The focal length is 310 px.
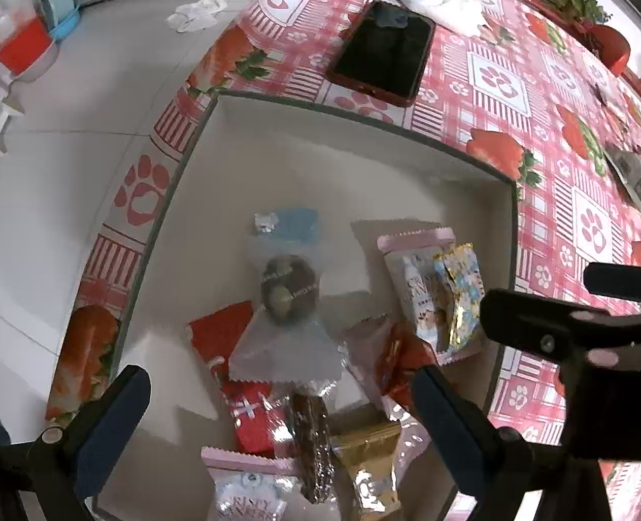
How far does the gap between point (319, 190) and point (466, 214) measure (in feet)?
0.338

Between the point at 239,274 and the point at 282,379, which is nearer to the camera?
the point at 282,379

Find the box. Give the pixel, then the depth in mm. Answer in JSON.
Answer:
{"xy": [338, 145], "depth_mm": 199}

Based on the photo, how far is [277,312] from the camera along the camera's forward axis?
0.134m

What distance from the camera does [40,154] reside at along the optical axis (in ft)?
2.519

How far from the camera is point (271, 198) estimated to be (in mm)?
190

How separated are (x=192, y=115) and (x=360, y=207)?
0.131 m

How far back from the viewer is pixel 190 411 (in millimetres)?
157

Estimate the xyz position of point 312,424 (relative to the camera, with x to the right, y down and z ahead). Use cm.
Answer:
(-0.2, 8.5, 14.8)

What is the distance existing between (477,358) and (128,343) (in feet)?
0.666

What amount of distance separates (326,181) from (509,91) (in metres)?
0.234

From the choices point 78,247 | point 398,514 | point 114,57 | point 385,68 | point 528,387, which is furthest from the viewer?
point 114,57

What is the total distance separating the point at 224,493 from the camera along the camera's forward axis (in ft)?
0.408

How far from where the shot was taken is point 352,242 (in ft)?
0.615

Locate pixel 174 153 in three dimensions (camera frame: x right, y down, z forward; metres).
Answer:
(-0.095, -0.073, 0.183)

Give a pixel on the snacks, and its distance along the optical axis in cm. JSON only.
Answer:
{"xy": [311, 374], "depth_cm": 12.4}

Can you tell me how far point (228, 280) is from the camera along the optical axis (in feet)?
0.578

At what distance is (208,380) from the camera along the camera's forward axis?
0.534 feet

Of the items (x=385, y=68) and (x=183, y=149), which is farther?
(x=385, y=68)
